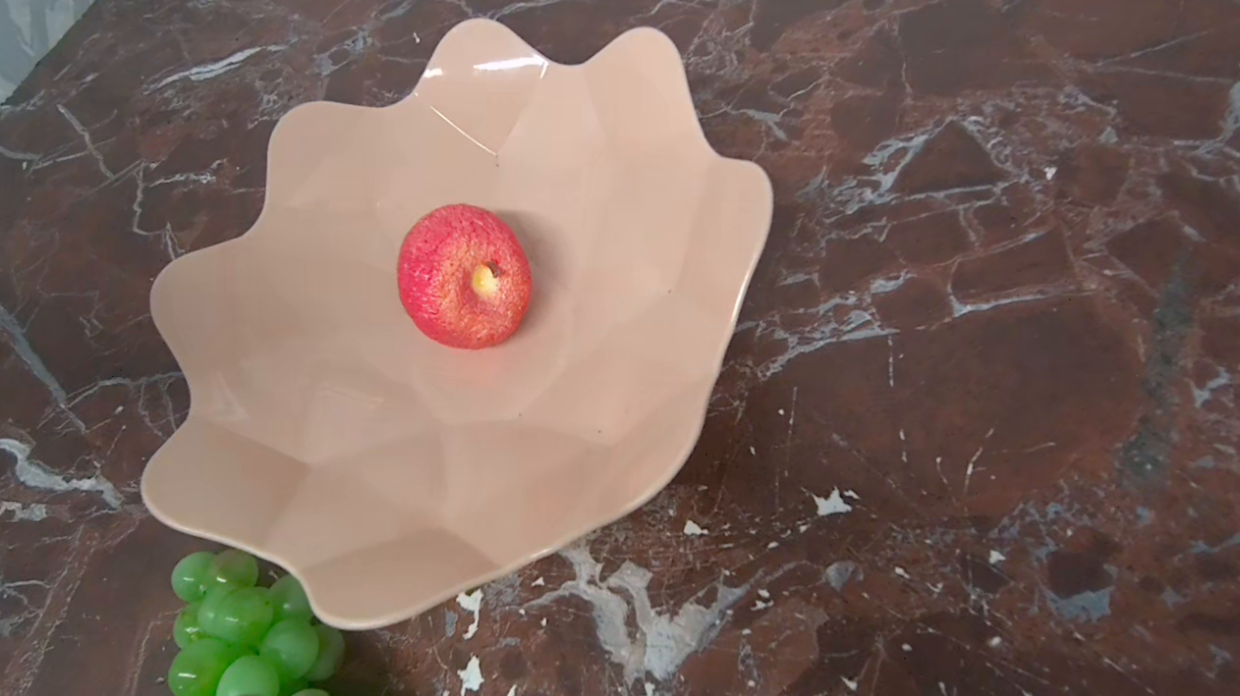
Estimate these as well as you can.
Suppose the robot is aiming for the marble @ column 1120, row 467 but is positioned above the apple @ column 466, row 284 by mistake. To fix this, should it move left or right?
right
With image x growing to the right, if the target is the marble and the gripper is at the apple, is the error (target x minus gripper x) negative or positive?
positive
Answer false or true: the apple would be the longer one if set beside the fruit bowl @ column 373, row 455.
false
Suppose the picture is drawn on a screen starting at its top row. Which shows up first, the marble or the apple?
the apple
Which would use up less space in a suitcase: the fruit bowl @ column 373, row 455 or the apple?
the apple
